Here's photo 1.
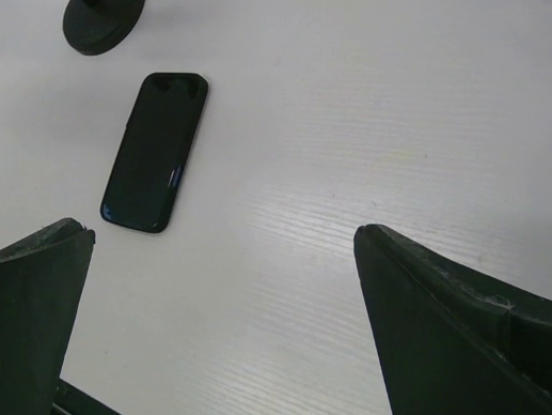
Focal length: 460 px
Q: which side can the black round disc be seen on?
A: left
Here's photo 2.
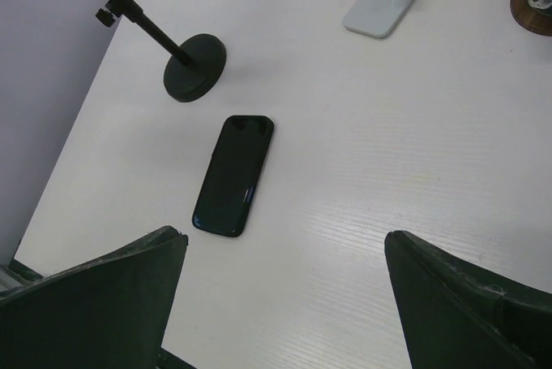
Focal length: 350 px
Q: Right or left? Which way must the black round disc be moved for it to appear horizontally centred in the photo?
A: right
